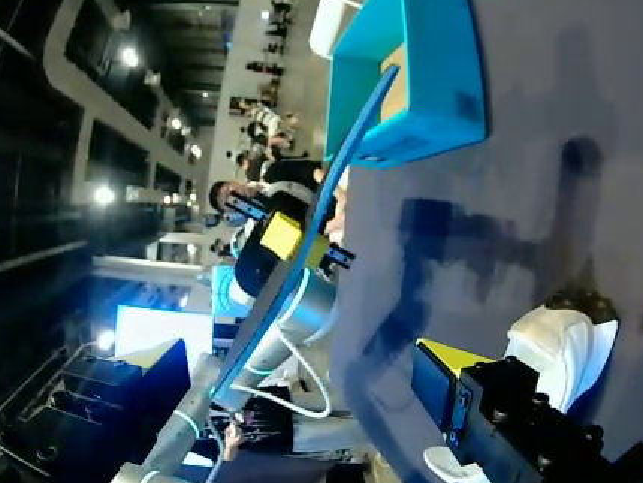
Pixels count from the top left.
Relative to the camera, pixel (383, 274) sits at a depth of 0.70 metres.
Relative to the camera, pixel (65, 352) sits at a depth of 5.05 metres.
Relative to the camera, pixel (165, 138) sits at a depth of 7.14 metres.
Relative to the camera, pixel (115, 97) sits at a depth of 5.66 metres.
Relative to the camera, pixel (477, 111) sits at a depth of 0.39 metres.
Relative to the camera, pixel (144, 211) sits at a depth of 6.98 metres.
